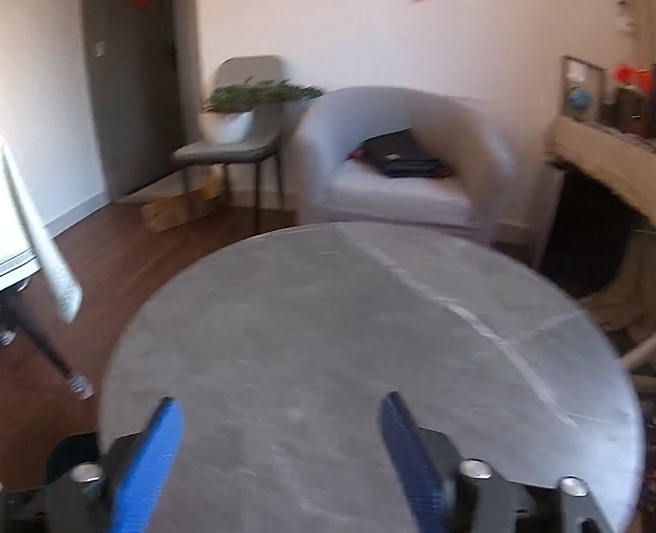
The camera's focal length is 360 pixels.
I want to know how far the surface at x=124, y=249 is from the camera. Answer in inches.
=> That's 60.9 inches.
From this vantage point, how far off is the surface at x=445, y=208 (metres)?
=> About 1.102 metres.
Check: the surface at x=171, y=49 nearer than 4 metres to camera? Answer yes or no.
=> Yes.
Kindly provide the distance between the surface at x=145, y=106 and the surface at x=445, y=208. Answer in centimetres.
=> About 225.4 centimetres, straight-line.
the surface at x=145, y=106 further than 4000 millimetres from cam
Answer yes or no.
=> No.
